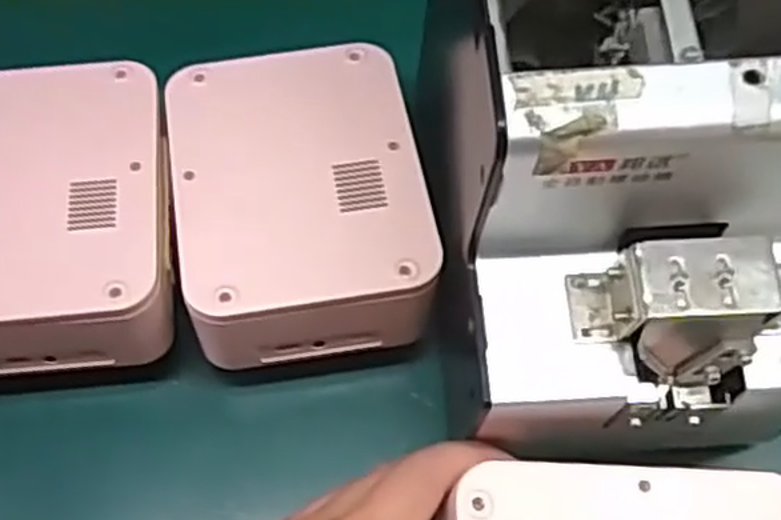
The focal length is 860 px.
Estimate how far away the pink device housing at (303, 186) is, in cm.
35.2
